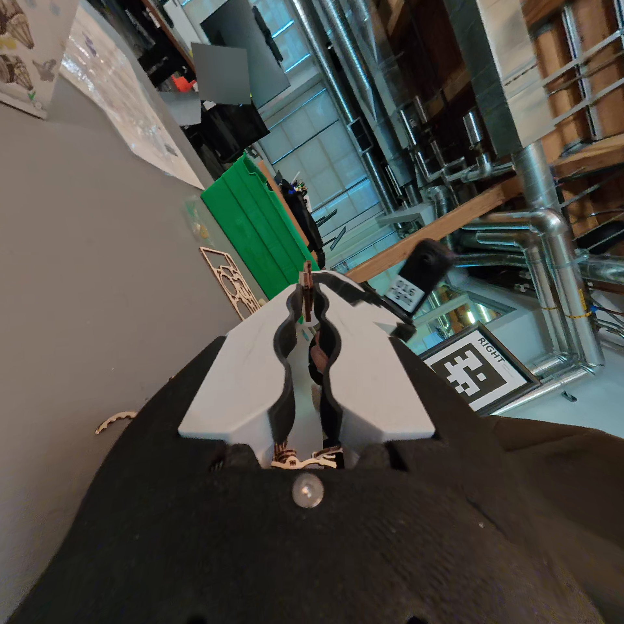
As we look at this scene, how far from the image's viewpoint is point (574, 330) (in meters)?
2.38

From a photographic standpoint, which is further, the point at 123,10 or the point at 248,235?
the point at 123,10

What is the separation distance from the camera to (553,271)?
2250mm

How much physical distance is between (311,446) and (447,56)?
4677 mm

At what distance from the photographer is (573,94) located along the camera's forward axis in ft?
7.64

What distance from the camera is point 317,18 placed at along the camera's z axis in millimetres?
4880

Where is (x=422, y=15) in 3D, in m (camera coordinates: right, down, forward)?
(1.367, -3.649, 3.225)

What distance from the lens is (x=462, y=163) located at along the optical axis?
3.54 meters

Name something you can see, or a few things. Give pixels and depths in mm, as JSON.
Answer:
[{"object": "green bin", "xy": [256, 229], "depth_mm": 451}]

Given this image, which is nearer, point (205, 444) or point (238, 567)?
point (238, 567)

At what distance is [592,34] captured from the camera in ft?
6.66

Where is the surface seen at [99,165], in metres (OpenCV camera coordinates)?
(-0.190, -0.131, 0.234)

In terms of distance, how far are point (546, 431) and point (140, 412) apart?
456 mm

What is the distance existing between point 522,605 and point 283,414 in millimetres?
53

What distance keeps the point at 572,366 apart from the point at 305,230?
9.586ft

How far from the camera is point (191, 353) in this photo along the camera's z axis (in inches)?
8.50

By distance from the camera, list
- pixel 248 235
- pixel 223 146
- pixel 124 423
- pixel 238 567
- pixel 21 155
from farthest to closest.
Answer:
pixel 223 146 > pixel 248 235 > pixel 21 155 > pixel 124 423 > pixel 238 567

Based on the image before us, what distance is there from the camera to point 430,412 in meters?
0.07
